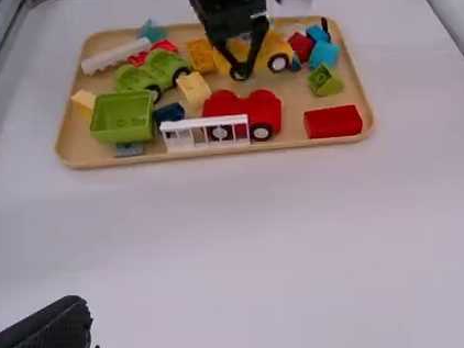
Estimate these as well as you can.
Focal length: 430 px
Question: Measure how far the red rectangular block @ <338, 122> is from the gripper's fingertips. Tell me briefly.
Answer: Around 42.9 cm, I'd say.

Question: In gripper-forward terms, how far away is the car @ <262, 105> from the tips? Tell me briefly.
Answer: Around 42.4 cm forward.

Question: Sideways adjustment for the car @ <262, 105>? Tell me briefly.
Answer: Something like 4.1 cm left.

